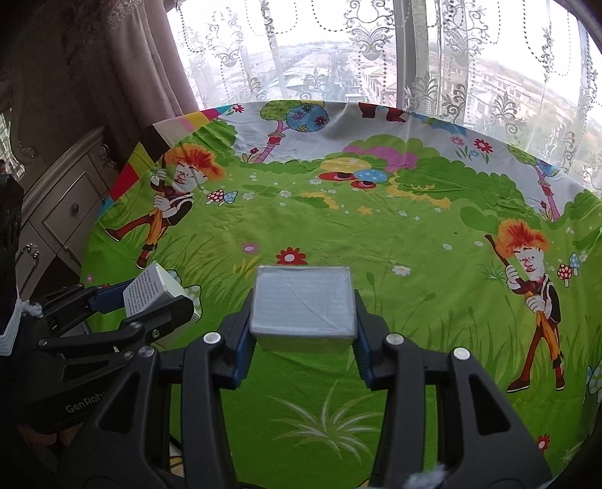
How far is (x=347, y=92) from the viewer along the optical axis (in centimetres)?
50.1

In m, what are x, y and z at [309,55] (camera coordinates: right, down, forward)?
(0.012, -0.434, 0.443)

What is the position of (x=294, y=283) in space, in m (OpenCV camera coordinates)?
(-0.004, 0.021, 0.098)

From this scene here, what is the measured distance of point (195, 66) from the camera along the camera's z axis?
51.1 cm

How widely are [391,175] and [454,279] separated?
0.206 metres

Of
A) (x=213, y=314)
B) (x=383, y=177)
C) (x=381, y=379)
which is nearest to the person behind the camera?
(x=381, y=379)

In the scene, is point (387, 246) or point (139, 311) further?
point (387, 246)

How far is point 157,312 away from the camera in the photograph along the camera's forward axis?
0.357ft

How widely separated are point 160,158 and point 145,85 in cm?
24.8

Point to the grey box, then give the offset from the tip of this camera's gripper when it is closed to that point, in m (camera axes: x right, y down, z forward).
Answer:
(303, 302), offset (-0.002, -0.008, -0.036)

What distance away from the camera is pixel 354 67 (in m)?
0.445

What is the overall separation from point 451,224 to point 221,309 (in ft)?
1.025

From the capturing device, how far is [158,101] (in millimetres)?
432

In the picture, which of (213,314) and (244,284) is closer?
(213,314)

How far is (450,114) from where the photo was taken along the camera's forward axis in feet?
1.246

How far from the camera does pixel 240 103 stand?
0.539m

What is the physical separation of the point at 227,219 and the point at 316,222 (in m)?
0.134

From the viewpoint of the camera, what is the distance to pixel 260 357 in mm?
194
